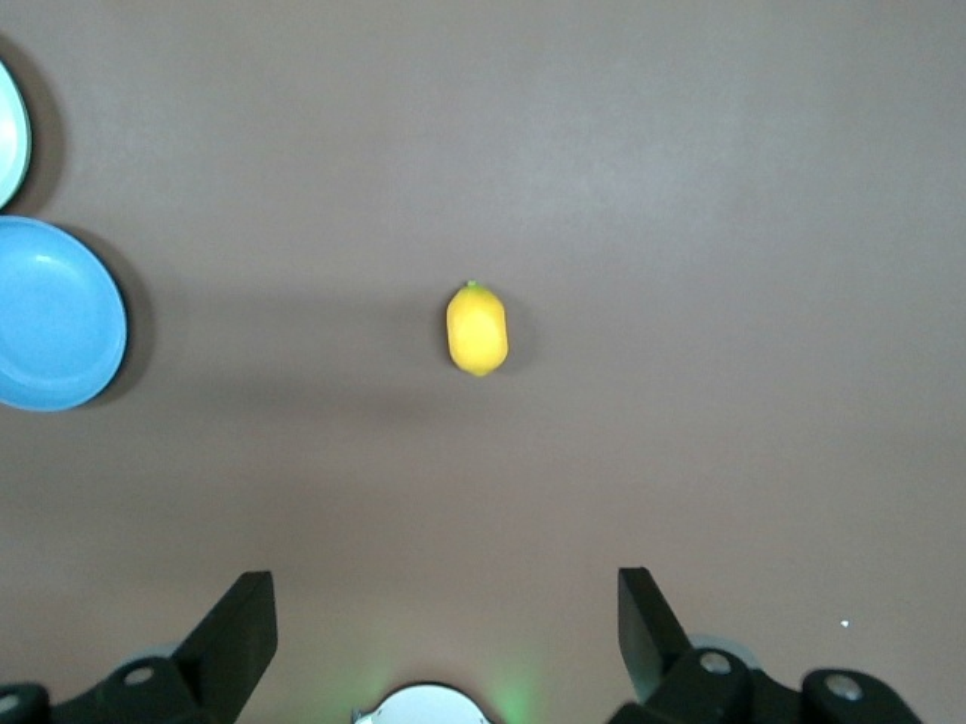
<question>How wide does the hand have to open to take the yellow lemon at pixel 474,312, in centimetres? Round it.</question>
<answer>5</answer>
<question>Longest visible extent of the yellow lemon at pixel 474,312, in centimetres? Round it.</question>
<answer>9</answer>
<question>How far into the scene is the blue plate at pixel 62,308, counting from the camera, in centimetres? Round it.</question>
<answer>60</answer>
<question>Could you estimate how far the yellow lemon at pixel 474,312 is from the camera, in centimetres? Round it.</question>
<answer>54</answer>
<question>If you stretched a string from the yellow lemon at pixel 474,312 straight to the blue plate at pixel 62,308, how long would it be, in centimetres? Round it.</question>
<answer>43</answer>
